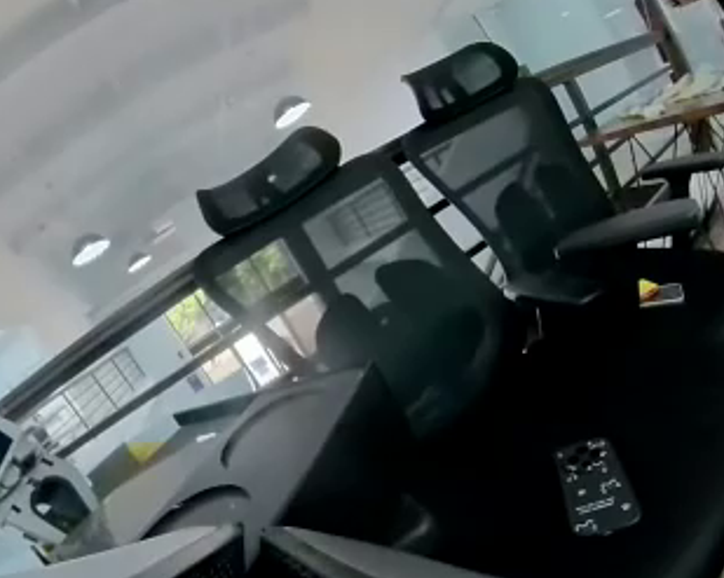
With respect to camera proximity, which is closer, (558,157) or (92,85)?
(558,157)

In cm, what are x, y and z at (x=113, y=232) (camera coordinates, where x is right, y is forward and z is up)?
(-406.9, 504.1, 110.6)

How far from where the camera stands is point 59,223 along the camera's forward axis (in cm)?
393.6

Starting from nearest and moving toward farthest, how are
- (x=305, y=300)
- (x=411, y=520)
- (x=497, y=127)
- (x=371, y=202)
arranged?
(x=411, y=520) → (x=305, y=300) → (x=371, y=202) → (x=497, y=127)

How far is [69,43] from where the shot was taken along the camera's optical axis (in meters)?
2.31

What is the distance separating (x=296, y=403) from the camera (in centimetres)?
22.1

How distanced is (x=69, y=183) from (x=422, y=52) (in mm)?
4965

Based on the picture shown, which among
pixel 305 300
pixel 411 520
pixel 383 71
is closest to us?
pixel 411 520

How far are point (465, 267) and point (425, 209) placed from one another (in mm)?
158

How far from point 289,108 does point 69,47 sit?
2.61 meters

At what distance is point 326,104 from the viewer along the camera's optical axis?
18.597 ft

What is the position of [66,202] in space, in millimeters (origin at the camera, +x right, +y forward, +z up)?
(-3914, 3797, 1386)

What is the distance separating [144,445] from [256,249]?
1.480ft

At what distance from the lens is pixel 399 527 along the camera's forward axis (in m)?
0.19

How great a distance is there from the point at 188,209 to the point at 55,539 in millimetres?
6869

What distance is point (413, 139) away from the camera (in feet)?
3.06

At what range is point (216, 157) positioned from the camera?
5.61 m

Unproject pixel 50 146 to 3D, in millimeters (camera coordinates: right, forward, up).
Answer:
(-3382, 2997, 1842)

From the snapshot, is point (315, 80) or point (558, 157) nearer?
point (558, 157)

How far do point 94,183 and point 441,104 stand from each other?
498.6 cm

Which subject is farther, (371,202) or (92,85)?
(92,85)

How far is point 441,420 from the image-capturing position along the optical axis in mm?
664

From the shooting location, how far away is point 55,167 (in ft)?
10.68
